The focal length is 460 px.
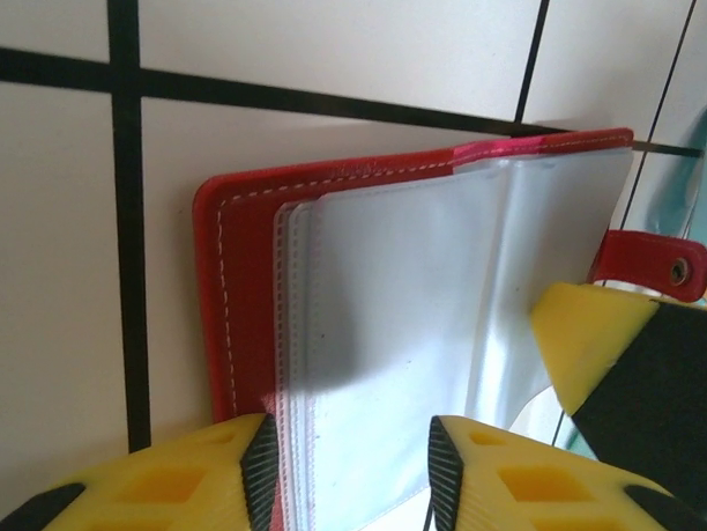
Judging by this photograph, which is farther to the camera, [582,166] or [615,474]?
[582,166]

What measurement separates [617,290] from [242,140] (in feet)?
0.355

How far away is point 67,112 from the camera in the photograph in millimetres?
60

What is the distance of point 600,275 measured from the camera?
181 mm

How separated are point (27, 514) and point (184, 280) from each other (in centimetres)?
3.8

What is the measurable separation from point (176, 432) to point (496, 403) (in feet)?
0.350

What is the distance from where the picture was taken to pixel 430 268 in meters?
0.109

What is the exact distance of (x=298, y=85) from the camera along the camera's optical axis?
0.262 feet

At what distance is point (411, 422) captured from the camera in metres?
0.125

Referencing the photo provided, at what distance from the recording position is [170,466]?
2.74 inches

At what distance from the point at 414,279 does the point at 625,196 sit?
5.29 inches

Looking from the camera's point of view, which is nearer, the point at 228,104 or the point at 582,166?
the point at 228,104

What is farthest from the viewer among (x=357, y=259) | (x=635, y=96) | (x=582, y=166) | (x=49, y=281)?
(x=635, y=96)

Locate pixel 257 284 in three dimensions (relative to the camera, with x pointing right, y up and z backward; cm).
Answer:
(-1.7, -0.3, -8.1)

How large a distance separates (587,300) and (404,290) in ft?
0.189

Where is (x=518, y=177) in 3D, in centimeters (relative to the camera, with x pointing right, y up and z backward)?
(4.4, 2.4, -12.3)

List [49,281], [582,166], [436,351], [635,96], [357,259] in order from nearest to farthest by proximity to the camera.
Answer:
[49,281], [357,259], [436,351], [582,166], [635,96]

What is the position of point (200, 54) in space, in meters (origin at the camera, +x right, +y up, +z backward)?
(-0.023, 0.032, -0.068)

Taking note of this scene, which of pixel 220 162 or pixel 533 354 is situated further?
pixel 533 354

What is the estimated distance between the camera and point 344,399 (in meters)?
0.103

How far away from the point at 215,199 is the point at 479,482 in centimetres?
5.8

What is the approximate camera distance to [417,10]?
9.1 centimetres

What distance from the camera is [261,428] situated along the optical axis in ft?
0.270
